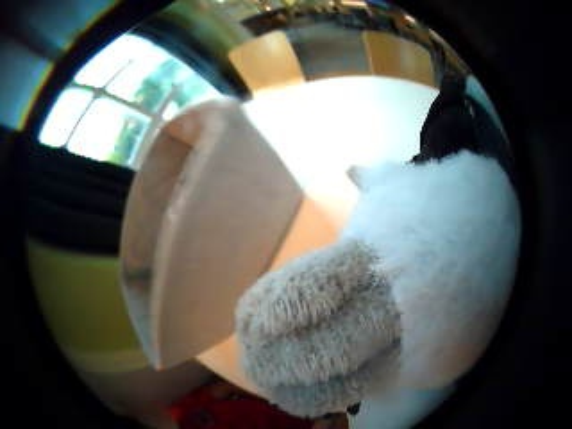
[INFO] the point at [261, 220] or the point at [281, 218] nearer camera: The point at [261, 220]
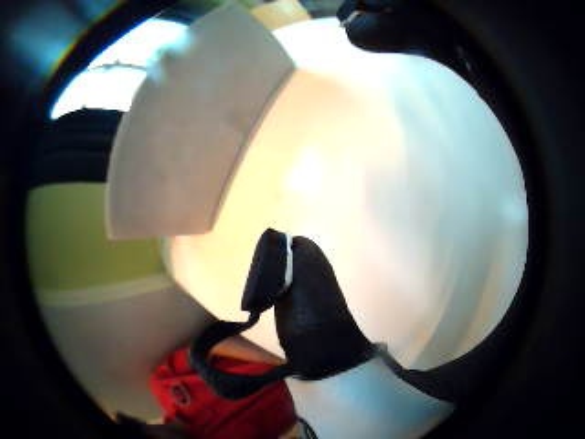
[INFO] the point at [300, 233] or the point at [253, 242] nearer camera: The point at [300, 233]
